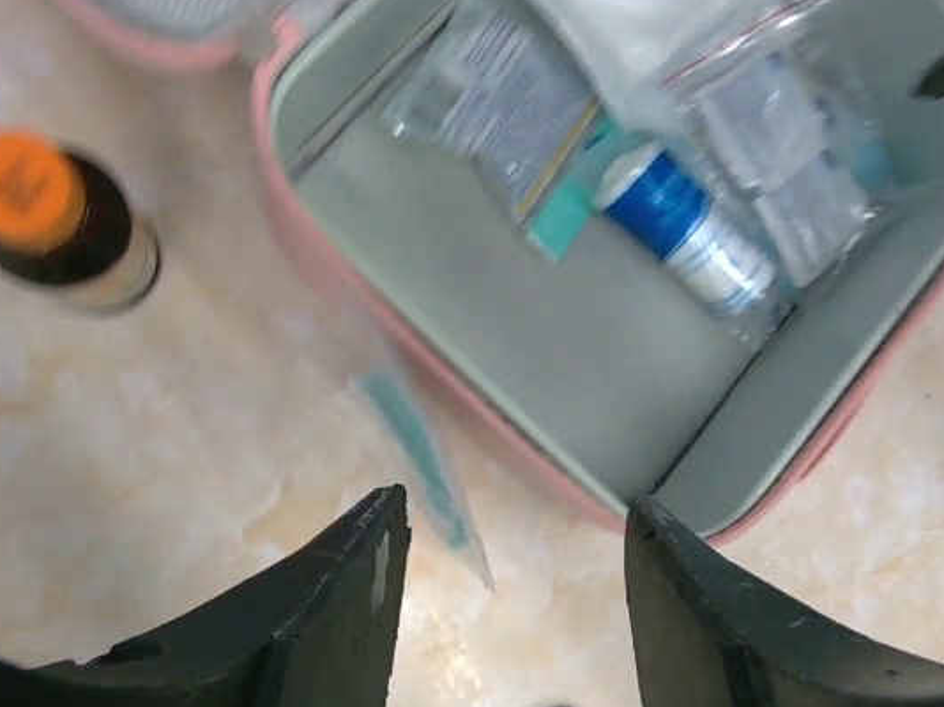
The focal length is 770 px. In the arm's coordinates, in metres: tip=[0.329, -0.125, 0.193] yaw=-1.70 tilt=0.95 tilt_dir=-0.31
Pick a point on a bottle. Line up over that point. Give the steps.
Bottle: at (57, 228)
Spot straight below the gripper: (406, 483)
Error right in the picture ≈ -0.106 m
Error up in the picture ≈ 0.074 m
Picture right, in the arm's axes = (cos(yaw), sin(yaw)) = (cos(-1.70), sin(-1.70)) = (-0.129, -0.992)
Picture up, in the arm's axes = (-sin(yaw), cos(yaw)) = (0.992, -0.129)
Move = error right × picture right + error up × picture up = -0.106 × (-0.129, -0.992) + 0.074 × (0.992, -0.129) = (0.087, 0.096) m
Goal = tip + move = (0.329, -0.125) + (0.087, 0.096) = (0.416, -0.029) m
Distance to move = √(0.087² + 0.096²) = 0.130 m
Lined up already (within 0.02 m)? 0.130 ≥ 0.02, so no
